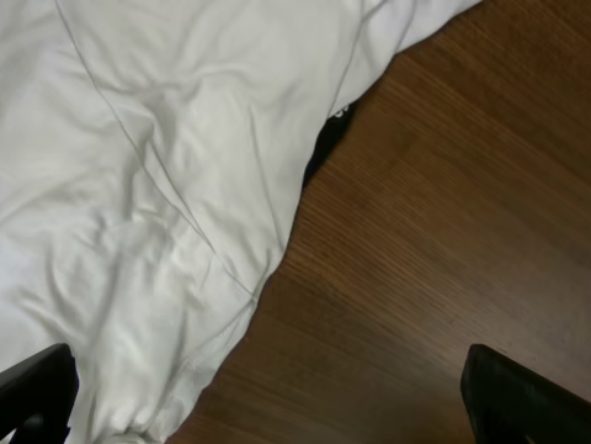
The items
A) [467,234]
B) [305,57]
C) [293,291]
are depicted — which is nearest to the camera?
[305,57]

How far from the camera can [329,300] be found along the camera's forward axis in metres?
0.227

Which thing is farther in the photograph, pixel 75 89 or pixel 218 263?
pixel 218 263

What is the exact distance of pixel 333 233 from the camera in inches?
8.72

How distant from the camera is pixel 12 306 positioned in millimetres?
157

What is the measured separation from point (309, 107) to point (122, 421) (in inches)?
6.97

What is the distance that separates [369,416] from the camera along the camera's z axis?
0.243 meters

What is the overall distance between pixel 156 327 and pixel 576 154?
262 mm

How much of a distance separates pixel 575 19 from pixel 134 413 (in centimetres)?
32.4

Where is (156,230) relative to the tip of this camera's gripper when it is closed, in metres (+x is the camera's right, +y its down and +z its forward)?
(-0.056, -0.030, 0.082)

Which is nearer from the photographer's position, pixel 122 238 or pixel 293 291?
pixel 122 238

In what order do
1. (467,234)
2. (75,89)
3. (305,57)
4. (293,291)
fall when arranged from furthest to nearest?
(467,234), (293,291), (305,57), (75,89)

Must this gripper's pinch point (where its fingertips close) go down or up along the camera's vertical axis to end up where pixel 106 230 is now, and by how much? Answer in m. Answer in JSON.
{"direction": "up", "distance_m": 0.031}

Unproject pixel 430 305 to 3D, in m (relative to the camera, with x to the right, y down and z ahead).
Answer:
(0.080, 0.049, 0.242)

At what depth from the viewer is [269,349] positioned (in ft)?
0.729

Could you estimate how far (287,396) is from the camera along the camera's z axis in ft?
0.751

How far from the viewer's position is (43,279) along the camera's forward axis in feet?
0.520

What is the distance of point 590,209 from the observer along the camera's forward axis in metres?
0.259

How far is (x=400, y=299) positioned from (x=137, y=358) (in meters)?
0.148

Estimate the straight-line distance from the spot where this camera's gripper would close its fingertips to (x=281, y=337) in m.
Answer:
0.132

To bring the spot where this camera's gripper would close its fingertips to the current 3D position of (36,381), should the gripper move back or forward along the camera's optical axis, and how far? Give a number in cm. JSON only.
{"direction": "back", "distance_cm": 1.9}

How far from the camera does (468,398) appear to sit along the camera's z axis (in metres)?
0.096

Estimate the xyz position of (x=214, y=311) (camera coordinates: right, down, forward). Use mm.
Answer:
(-40, 44, 196)

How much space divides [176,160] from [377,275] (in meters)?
0.128

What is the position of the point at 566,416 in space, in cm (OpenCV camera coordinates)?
(4.3, 3.1, 6.6)

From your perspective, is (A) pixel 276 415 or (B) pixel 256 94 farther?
(A) pixel 276 415

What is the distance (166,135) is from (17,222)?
0.071 m
